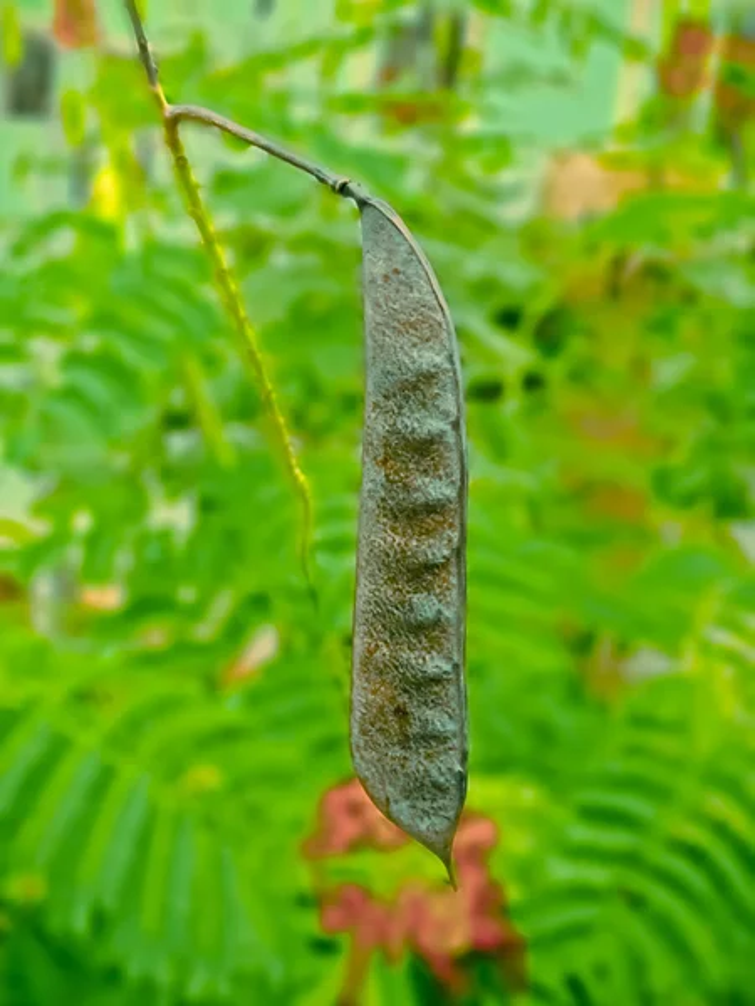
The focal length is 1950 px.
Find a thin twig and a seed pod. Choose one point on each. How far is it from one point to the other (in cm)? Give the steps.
Thin twig: at (257, 143), depth ≈ 28.8 cm
Seed pod: at (410, 542), depth ≈ 30.1 cm
Offset in the image plane ≈ 6.4 cm
Depth offset = 30.1 − 28.8 = 1.3 cm
Distance = √(offset in the image plane² + depth offset²) = √(6.4² + 1.3²) = 6.5 cm
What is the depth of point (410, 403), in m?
0.297
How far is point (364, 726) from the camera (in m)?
0.304
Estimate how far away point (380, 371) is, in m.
0.295
